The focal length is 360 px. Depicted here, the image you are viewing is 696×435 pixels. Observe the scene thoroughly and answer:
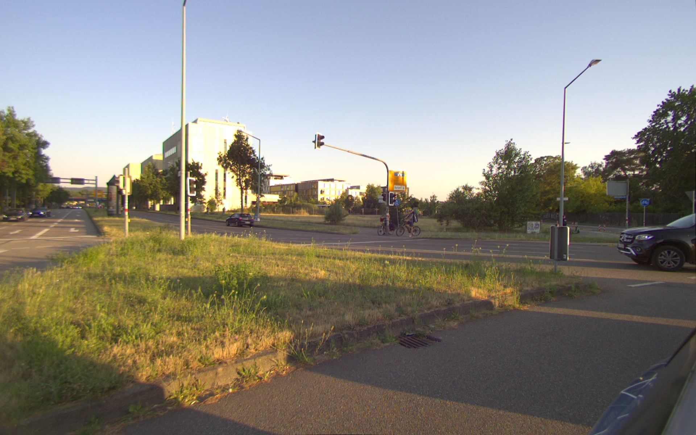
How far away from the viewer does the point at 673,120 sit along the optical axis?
164ft

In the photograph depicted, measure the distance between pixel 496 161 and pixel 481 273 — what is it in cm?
2692

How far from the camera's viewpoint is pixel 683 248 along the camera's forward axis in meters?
10.1

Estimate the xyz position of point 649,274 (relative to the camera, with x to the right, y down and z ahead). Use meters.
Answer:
(7.78, 1.51, 9.16)

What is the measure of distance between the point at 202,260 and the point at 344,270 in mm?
3579

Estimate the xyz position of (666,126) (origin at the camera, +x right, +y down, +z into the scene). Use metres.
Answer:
(45.29, -11.71, 50.37)

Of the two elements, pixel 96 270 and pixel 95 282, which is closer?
pixel 95 282

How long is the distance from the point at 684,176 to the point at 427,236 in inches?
2134

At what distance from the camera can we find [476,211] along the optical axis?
1239 inches

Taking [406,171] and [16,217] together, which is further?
[16,217]

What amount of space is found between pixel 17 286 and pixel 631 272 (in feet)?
43.6

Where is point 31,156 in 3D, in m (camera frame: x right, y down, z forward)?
(-40.59, -7.09, 46.84)

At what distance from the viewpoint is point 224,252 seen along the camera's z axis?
31.5 ft

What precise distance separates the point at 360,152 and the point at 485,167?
1381 centimetres

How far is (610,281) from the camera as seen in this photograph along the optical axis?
26.8ft

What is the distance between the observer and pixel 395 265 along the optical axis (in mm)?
7779

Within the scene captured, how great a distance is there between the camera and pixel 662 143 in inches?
2035

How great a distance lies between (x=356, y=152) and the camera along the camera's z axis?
79.2ft

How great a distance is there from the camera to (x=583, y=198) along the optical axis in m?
65.9

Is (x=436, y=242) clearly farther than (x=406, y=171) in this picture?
No

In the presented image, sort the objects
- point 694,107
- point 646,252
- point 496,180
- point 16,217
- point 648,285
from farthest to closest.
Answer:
1. point 694,107
2. point 16,217
3. point 496,180
4. point 646,252
5. point 648,285

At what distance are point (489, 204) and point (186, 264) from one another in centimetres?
2749

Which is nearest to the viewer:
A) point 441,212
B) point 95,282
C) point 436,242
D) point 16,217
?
point 95,282
